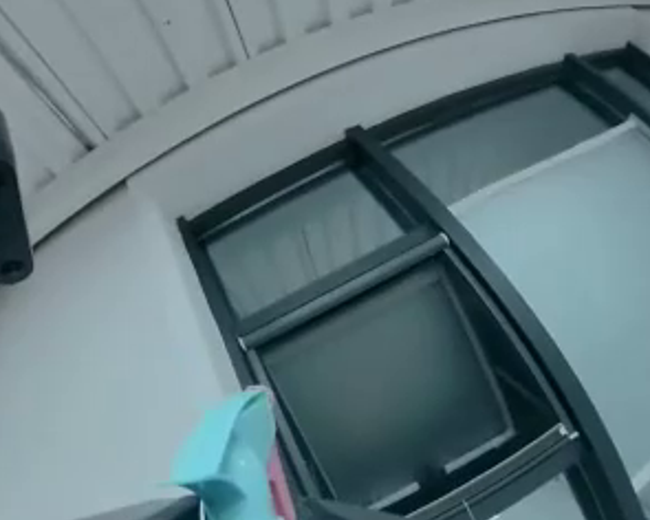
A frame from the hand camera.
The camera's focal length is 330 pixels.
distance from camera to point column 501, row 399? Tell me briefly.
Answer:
About 1.23 meters.
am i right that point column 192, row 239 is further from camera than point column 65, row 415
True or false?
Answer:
true
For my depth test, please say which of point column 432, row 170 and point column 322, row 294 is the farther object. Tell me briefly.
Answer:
Point column 432, row 170 lies farther out.
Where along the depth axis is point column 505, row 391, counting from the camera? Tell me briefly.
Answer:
1.22 meters.
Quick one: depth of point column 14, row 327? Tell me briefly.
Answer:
Close to 1.01 meters.
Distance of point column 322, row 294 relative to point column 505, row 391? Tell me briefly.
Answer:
Around 0.83 meters, point to point.
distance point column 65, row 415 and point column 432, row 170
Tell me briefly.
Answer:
My estimate is 1.92 meters.
